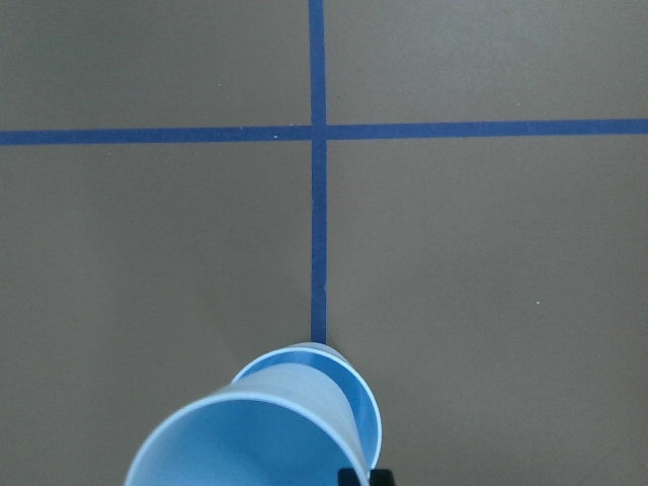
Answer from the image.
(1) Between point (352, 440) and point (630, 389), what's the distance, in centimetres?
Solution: approx. 22.7 centimetres
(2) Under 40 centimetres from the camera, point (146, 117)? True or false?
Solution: true
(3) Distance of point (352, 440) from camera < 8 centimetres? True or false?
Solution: false
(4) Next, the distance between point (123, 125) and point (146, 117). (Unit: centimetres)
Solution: approx. 1.7 centimetres
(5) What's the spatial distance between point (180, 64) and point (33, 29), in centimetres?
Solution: approx. 11.2 centimetres
